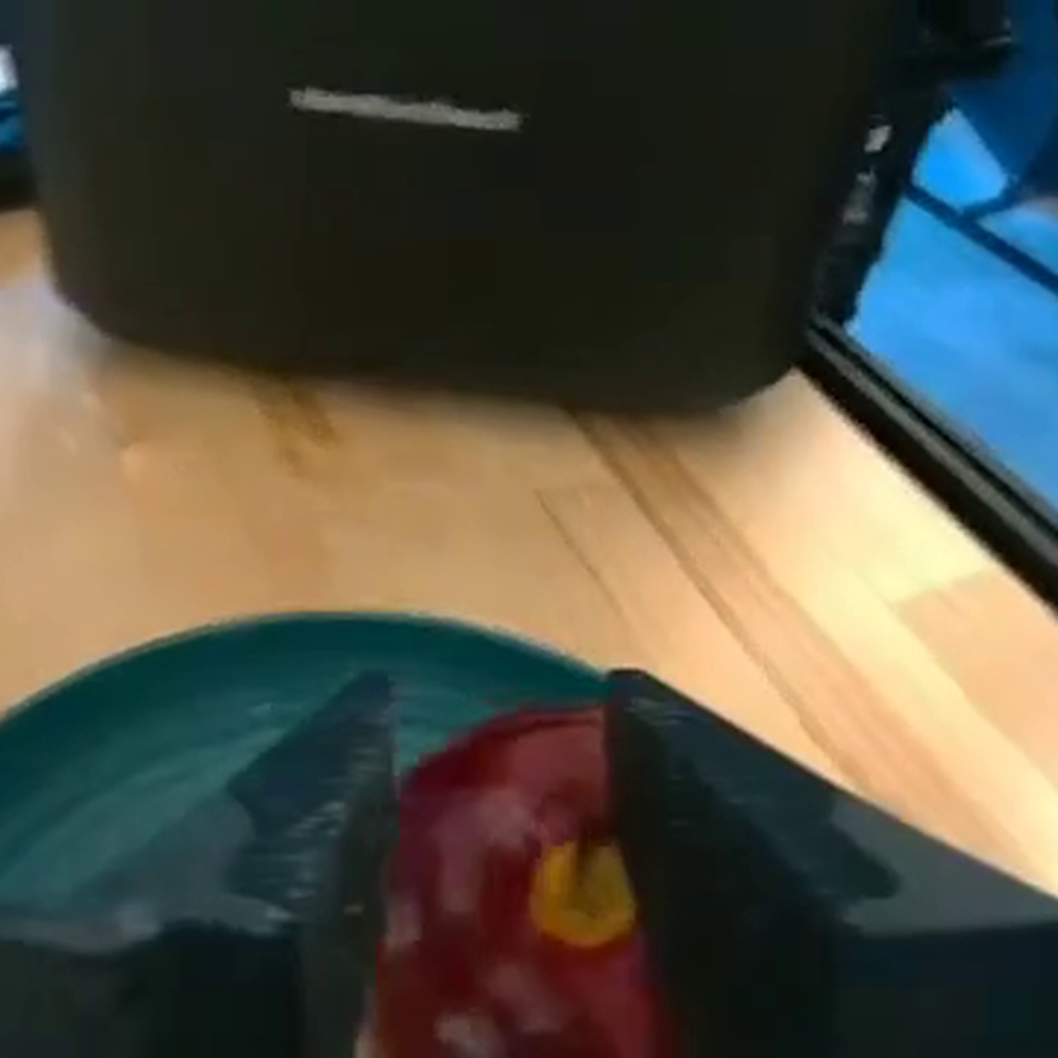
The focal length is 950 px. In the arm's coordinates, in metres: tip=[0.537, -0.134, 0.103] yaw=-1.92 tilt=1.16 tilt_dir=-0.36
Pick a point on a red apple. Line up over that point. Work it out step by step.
Red apple: pixel (489, 865)
Going straight down, the gripper lands at: (483, 790)
Gap right in the picture ≈ 0.000 m
Gap up in the picture ≈ -0.009 m
Picture right, in the arm's axes = (cos(yaw), sin(yaw)) = (cos(-1.92), sin(-1.92)) = (-0.342, -0.940)
Picture up, in the arm's axes = (-sin(yaw), cos(yaw)) = (0.940, -0.342)
Move = gap right × picture right + gap up × picture up = 0.000 × (-0.342, -0.940) + (-0.009) × (0.940, -0.342) = (-0.008, 0.003) m
New position = tip + move = (0.537, -0.134) + (-0.008, 0.003) = (0.529, -0.131) m
Distance to move = √((-0.008)² + 0.003²) = 0.009 m
Already lined up (within 0.02 m)? 0.009 < 0.02, so yes
